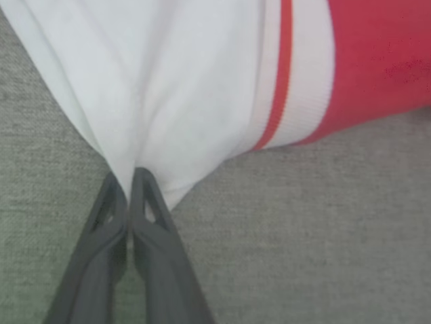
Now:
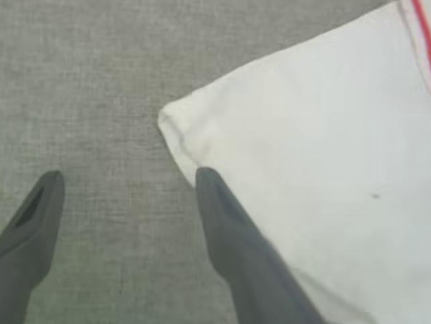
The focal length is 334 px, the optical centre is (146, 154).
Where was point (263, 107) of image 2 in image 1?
out of view
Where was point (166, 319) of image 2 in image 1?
out of view
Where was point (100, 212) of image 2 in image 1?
out of view
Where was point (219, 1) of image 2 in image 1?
out of view
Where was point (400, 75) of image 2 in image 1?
out of view
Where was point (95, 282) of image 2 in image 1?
out of view
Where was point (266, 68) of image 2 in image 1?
out of view
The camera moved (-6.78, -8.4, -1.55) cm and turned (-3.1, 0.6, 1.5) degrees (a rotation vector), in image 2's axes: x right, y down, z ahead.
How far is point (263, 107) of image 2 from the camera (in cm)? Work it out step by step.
Match in image 1: out of view, so can't triangulate
Estimated depth ~ 13.2 cm
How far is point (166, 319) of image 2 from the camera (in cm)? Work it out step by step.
Match in image 1: out of view, so can't triangulate
Estimated depth ~ 11.4 cm
